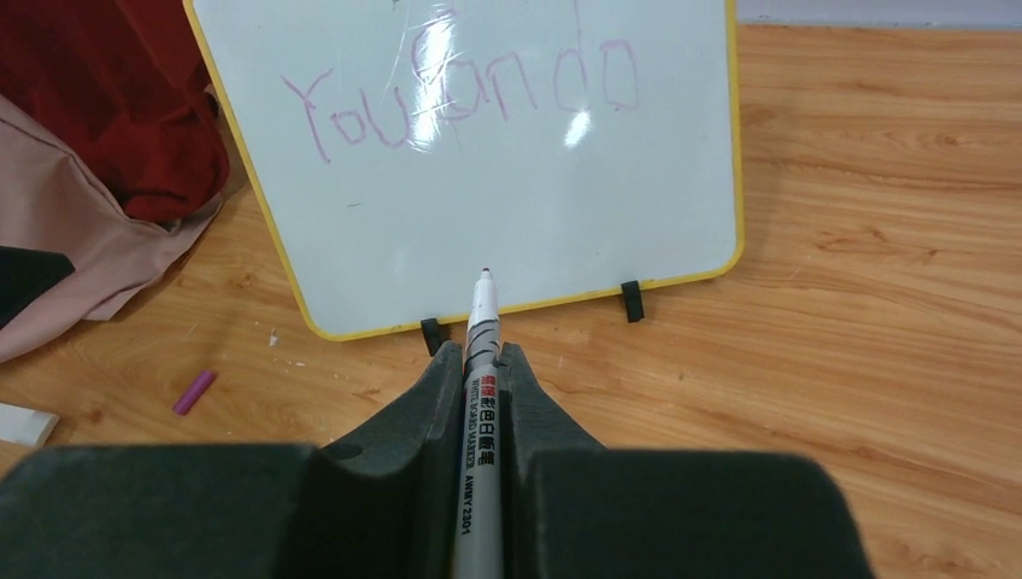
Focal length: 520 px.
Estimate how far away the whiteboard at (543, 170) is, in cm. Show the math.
True size ≈ 34.9 cm
Endpoints: (247, 170), (738, 170)
Size in the image = 738 − 247 = 491 px
Depth = focal length × true size ÷ size in the image = 520 × 34.9 ÷ 491 = 37.0 cm
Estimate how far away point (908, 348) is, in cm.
36.6
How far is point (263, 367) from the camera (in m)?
0.46
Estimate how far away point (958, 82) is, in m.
0.47
